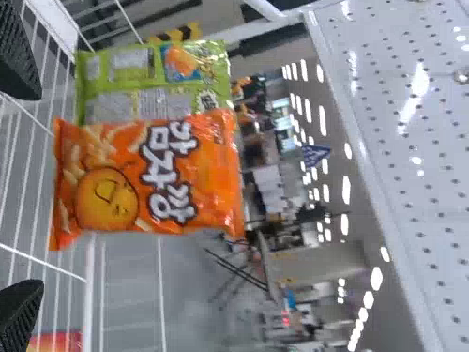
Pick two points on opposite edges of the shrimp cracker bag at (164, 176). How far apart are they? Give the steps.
True size ≈ 21.5 cm
Opposite edges: (56, 184), (238, 172)
Size in the image = sqrt((238 - 56)^2 + (184 - 172)^2) = 182 px
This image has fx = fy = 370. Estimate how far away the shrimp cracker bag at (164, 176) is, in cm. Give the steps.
Depth = focal length * true size / size in the image = 370 * 21.5 / 182 = 43.7 cm
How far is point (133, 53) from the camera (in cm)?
52.6
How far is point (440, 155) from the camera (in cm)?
38.2
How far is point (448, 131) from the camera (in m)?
0.389
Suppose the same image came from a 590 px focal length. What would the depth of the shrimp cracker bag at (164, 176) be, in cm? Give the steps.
Depth = focal length * true size / size in the image = 590 * 21.5 / 182 = 69.7 cm
